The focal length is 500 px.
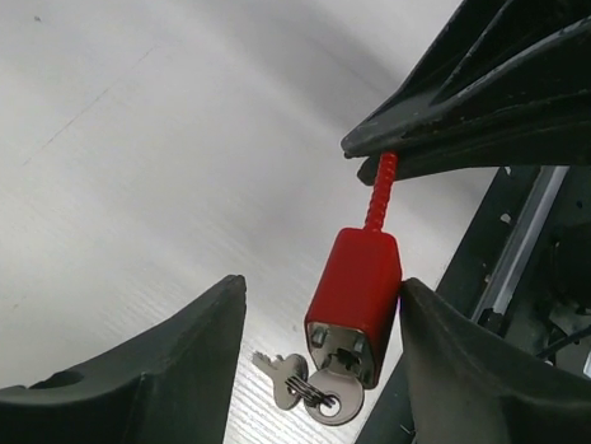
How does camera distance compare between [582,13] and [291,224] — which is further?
[291,224]

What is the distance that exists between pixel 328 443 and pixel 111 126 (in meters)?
0.22

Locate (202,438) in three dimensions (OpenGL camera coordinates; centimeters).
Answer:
(-1.9, -4.5, -10.3)

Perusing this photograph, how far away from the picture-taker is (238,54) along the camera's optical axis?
12.91 inches

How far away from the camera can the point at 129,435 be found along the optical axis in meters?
0.07

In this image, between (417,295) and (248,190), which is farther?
(248,190)

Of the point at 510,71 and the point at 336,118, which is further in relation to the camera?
the point at 336,118

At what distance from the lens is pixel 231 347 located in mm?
133

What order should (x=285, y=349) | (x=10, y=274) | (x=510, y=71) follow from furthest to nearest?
(x=285, y=349) → (x=10, y=274) → (x=510, y=71)

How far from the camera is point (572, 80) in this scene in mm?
116

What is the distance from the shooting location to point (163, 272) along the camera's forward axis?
277 mm

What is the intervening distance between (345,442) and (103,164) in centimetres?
20.9

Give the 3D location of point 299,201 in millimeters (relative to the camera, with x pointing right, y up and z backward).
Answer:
(3, 13, -314)

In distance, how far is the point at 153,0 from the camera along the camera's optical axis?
0.32 meters

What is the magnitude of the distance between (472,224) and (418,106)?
0.783 ft

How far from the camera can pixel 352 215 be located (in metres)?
0.32

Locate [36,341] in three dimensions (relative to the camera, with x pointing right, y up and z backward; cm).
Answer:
(-12.7, -5.9, -25.0)

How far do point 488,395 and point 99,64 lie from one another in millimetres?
295

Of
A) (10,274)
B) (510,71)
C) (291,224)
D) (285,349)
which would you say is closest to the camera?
(510,71)

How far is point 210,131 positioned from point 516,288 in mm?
239

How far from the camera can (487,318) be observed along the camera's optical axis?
0.34 m

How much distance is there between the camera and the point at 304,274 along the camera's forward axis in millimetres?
302

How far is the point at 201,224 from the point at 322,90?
0.417ft
